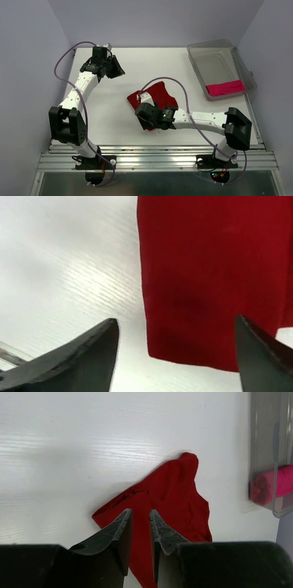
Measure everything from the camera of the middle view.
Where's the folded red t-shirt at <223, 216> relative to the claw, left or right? Right for the folded red t-shirt at <223, 216>.
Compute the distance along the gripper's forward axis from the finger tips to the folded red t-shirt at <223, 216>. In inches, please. About 3.1 inches, forward only.
